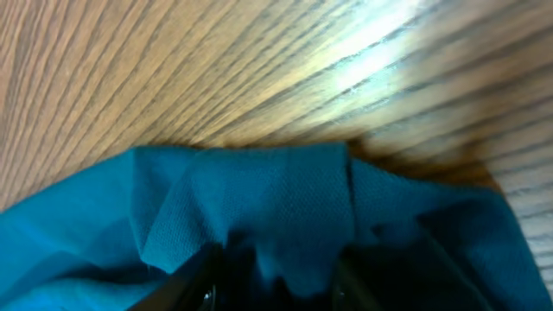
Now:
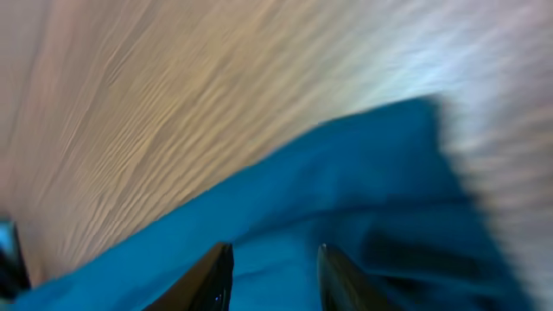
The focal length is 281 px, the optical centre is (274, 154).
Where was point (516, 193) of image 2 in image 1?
[512, 57]
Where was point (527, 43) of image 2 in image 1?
out of view
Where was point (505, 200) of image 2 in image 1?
[494, 71]
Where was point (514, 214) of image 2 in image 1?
[505, 92]
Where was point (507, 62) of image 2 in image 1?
out of view
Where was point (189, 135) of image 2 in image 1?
[60, 33]
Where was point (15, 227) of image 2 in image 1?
out of view
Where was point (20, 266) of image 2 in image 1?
out of view
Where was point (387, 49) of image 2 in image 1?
out of view
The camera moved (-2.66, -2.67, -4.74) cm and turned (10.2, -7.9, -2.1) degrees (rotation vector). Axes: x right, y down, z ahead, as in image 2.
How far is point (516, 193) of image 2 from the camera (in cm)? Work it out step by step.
Match in image 1: (512, 57)
Lens distortion: small
With the camera's turn undone = (512, 57) rotated by (-10.2, 7.9, 2.1) degrees = (577, 111)
Parallax in y = 111 − 193 = -82 px
Pixels from centre = 111 − 154 = -43 px
Depth = (focal length × move down − pixels from centre × move ahead) ÷ parallax = (281 × (-2.67) − (-43) × (-4.74)) ÷ (-82) = (-750.27 − 203.82) ÷ (-82) = -954.09 ÷ (-82) = 11.6 cm
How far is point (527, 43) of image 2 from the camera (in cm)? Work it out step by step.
Match in image 1: out of view, so can't triangulate
Depth ≈ 10.7 cm
